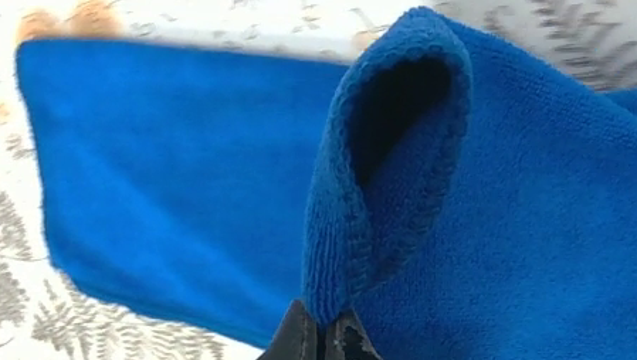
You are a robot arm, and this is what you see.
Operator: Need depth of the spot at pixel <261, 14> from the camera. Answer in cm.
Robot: About 27.5 cm
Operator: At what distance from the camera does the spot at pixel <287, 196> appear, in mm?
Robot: About 284 mm
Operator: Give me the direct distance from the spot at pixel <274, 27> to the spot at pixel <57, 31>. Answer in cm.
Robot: About 12.9 cm
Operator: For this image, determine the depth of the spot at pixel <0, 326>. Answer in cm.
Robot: About 41.5 cm
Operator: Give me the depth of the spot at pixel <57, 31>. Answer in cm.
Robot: About 32.9 cm
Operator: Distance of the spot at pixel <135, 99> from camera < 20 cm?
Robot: No
